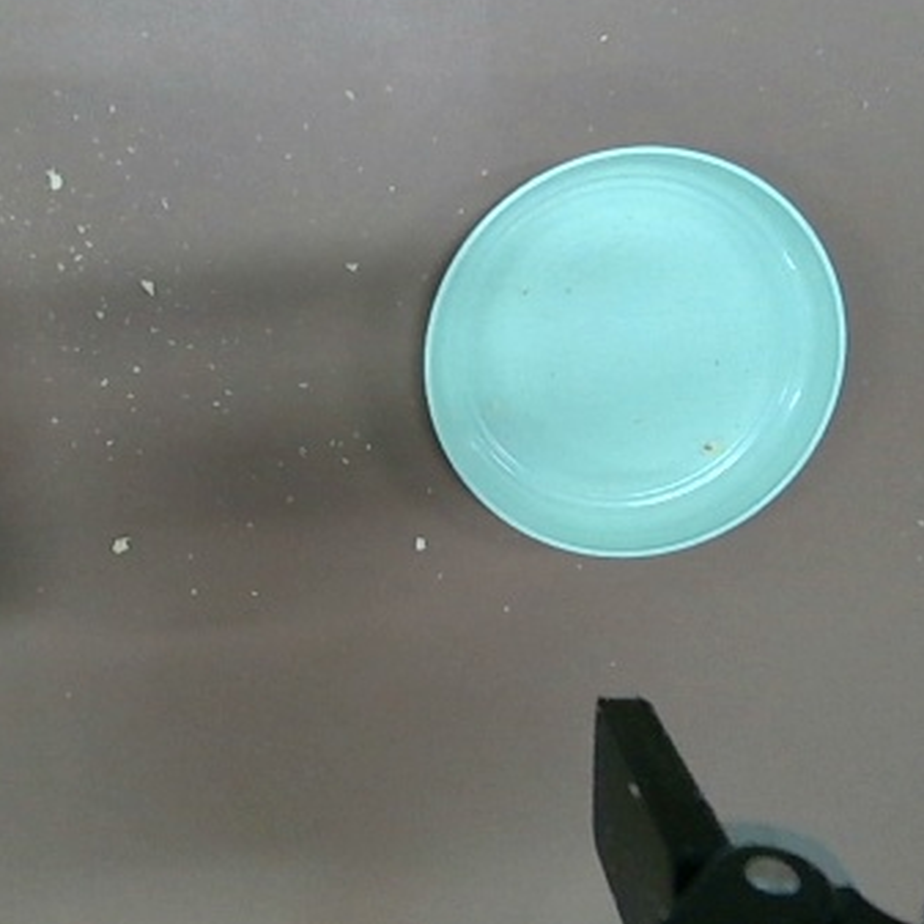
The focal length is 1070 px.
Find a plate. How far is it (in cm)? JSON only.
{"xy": [637, 333], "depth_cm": 51.3}
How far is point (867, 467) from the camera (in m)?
0.536
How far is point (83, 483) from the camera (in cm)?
53.0
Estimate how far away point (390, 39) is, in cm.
48.7
